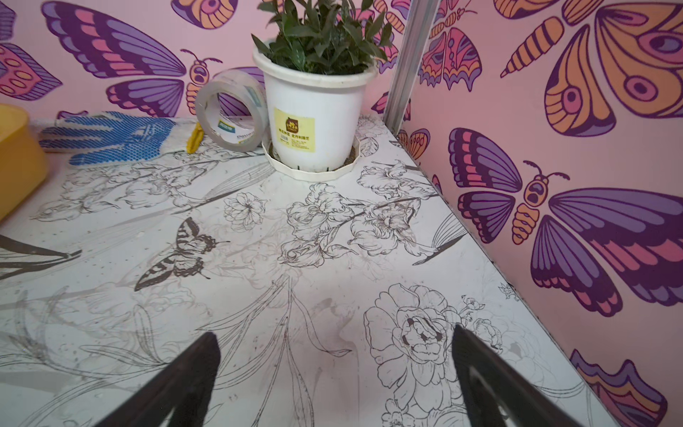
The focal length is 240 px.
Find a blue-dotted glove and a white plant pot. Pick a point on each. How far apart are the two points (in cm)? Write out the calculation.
Blue-dotted glove: at (110, 138), depth ≈ 37.2 cm
White plant pot: at (314, 103), depth ≈ 29.2 cm
Gap in the image plane ≈ 32.4 cm
Depth gap = 37.2 - 29.2 = 8.0 cm
Straight-line distance = sqrt(gap in the image plane^2 + depth gap^2) = sqrt(32.4^2 + 8.0^2) = 33.4 cm
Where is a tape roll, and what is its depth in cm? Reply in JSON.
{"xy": [238, 132], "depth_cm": 40.9}
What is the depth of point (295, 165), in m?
0.366
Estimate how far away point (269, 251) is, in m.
0.280
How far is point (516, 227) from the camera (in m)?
0.323
